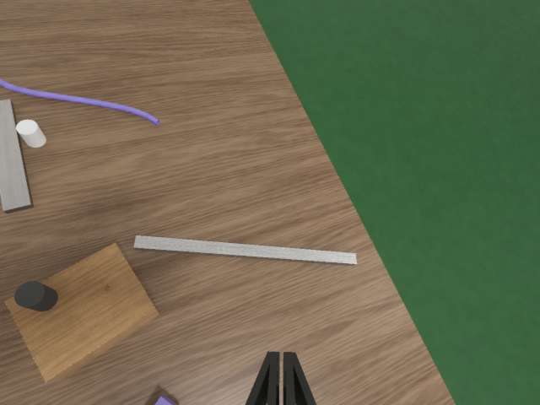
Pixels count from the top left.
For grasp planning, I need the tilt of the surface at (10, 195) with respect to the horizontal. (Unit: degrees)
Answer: 0
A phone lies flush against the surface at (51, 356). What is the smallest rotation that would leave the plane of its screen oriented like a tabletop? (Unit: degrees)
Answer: 0
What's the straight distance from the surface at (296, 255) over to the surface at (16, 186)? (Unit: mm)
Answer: 287
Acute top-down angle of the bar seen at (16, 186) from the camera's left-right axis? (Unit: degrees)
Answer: 66
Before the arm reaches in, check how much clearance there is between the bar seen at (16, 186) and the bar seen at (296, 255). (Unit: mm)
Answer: 102
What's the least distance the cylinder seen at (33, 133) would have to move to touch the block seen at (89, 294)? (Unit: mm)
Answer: 151
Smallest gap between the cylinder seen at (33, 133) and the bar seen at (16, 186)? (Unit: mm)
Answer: 5
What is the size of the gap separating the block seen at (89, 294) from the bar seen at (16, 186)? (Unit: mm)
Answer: 89
